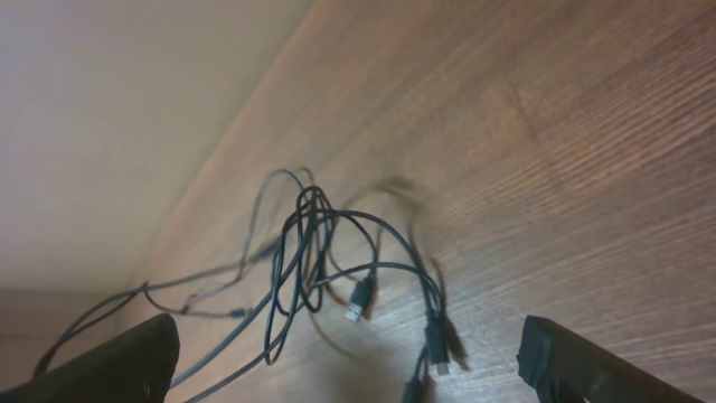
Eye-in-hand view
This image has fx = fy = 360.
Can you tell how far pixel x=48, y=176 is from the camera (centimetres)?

Its depth is about 61.3 cm.

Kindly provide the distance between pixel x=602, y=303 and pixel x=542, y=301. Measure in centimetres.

I'd say 2.9 cm.

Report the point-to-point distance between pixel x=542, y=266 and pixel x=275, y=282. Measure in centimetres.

I get 27.6 cm.

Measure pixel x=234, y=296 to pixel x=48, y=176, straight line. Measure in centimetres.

Straight line: 42.7 cm.

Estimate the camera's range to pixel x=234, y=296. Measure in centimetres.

The camera is 47.0 cm from pixel x=234, y=296.

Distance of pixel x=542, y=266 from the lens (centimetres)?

About 20.0 cm.

